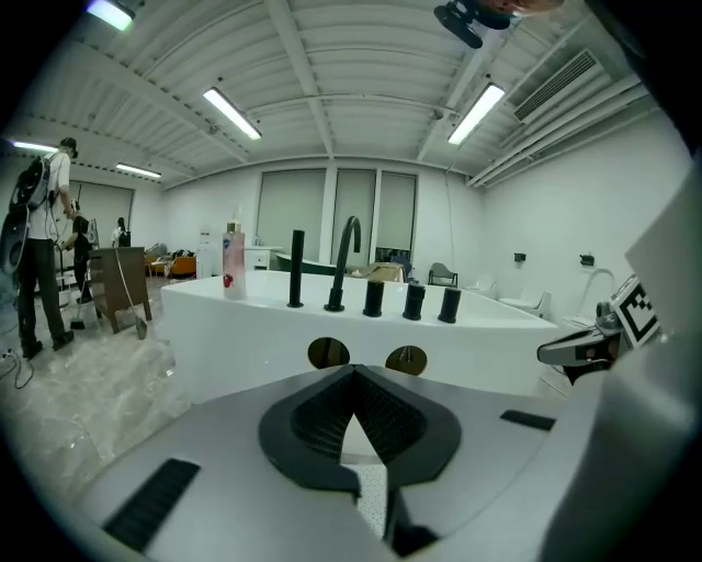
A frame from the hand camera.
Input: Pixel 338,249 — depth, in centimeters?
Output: 341
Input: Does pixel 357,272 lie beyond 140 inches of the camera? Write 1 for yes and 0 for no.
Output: 0
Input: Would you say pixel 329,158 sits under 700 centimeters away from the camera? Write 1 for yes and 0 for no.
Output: 1
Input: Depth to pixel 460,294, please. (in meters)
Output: 0.38
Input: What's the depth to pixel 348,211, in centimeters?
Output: 329
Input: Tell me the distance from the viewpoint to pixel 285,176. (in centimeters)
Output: 323
